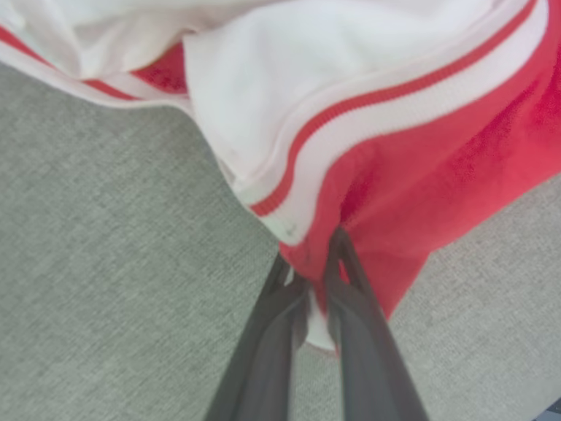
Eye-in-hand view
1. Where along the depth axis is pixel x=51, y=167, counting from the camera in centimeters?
11.9 cm
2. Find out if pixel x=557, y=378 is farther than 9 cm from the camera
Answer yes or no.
yes
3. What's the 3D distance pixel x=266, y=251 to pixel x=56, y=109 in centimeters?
7.7 cm
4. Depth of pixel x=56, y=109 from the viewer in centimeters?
11.5 cm
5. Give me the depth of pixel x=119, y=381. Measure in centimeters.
13.7 cm
